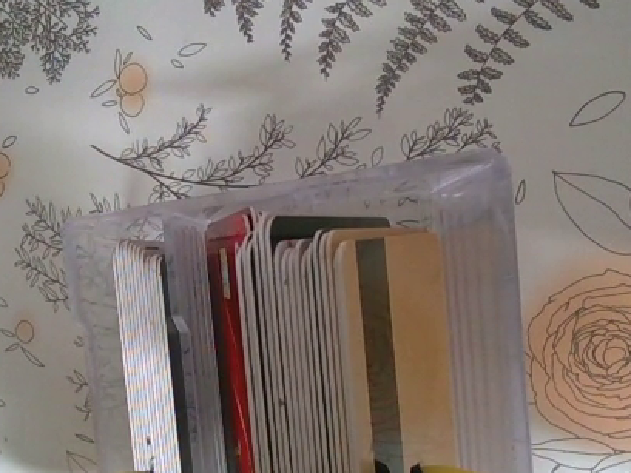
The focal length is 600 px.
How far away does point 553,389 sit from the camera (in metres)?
0.15

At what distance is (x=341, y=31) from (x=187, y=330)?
9.2cm

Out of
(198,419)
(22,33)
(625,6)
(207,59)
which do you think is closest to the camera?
(198,419)

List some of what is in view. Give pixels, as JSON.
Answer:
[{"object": "clear case", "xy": [482, 299]}]

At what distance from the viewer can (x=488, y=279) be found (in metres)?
0.15

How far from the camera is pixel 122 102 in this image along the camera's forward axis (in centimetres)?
18.6

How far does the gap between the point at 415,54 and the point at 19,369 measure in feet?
0.54

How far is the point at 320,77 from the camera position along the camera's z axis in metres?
0.17

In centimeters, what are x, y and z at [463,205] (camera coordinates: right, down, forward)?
(3.7, -0.8, 15.3)

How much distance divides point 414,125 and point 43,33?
127 mm

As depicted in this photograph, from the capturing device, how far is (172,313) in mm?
117

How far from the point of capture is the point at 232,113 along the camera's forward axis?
6.85 inches

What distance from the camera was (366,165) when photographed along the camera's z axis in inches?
6.34

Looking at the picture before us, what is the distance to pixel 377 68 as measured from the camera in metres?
0.16

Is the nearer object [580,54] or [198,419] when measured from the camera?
[198,419]

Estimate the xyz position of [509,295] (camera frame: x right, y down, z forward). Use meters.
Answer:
(0.047, 0.014, 0.150)

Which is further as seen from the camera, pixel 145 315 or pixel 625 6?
pixel 625 6

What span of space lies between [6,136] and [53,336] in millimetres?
71
